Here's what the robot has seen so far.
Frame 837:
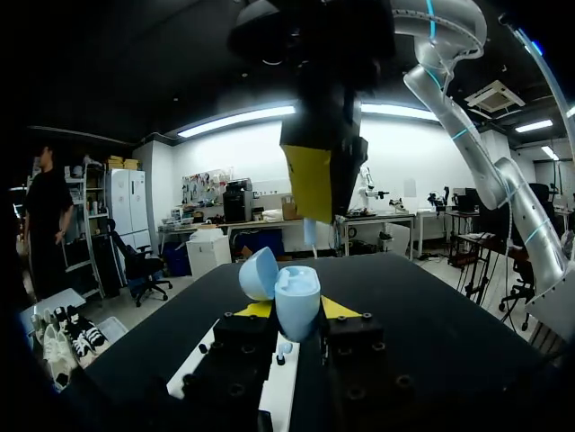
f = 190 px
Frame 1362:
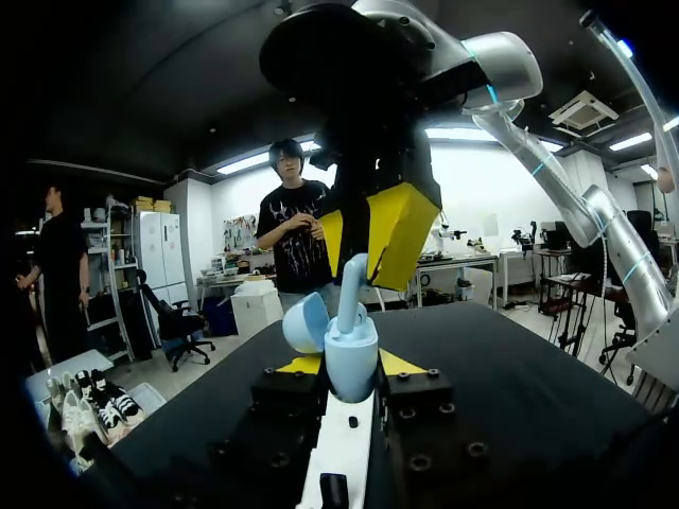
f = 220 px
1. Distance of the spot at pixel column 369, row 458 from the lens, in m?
Approximately 0.169 meters.
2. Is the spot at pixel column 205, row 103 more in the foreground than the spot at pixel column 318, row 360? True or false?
false
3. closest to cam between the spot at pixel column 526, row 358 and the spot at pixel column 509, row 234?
Closer: the spot at pixel column 526, row 358
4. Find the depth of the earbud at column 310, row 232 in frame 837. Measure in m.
Maybe 0.109 meters.
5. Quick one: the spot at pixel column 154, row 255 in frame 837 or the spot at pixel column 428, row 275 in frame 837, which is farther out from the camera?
That would be the spot at pixel column 154, row 255 in frame 837.
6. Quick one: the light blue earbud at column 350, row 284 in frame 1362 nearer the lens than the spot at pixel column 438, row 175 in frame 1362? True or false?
true
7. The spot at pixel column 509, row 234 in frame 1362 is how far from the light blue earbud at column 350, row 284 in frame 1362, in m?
Roughly 3.661 meters in a straight line.
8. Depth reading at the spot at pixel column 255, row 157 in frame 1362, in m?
2.728 meters.
